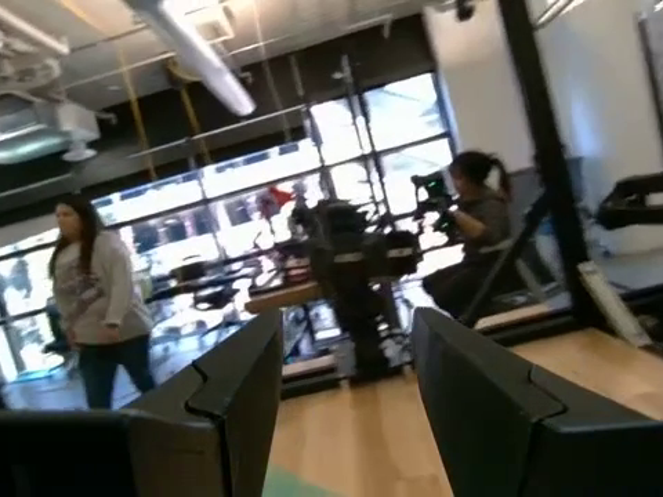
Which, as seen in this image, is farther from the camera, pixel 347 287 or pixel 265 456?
pixel 347 287

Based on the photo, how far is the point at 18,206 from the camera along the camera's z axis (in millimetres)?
4474

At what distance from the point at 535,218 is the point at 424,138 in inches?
144.69

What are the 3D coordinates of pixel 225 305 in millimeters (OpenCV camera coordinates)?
(-1042, 562, 4347)

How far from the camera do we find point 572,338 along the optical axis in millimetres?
716

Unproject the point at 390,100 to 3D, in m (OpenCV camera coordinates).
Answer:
(0.545, -1.398, 4.251)

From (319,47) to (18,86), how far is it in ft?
8.61

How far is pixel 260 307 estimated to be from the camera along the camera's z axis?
196.5cm

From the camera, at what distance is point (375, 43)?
427.1 centimetres

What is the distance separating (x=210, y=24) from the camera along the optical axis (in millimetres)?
3478

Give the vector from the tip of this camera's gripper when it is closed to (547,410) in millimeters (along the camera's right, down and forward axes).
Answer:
(24, 2, -49)

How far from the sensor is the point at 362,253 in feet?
2.01

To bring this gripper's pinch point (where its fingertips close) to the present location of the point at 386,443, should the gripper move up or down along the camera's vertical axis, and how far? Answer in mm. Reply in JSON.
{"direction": "down", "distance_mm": 218}

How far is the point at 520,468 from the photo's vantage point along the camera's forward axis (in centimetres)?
6.2

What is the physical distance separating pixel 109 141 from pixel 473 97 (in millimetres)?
3553

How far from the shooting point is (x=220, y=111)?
4423mm

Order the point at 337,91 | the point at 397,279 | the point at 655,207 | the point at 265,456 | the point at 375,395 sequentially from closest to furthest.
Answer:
1. the point at 265,456
2. the point at 397,279
3. the point at 375,395
4. the point at 655,207
5. the point at 337,91

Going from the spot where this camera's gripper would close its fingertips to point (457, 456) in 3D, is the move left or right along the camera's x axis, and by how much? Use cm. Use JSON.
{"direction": "right", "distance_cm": 1.8}

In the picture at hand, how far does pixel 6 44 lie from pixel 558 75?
14.211 feet

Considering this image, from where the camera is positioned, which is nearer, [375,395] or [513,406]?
[513,406]

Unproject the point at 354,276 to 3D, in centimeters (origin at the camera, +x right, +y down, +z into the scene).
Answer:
(3.1, 3.9, 62.7)

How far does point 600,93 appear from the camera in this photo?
11.814ft

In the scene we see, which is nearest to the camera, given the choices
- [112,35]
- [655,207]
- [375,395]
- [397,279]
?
[397,279]

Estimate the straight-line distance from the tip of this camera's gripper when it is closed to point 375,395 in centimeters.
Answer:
61.6

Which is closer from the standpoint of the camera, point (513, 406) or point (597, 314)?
point (513, 406)

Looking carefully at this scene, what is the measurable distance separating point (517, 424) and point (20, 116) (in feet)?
16.10

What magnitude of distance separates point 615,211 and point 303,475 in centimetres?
82.9
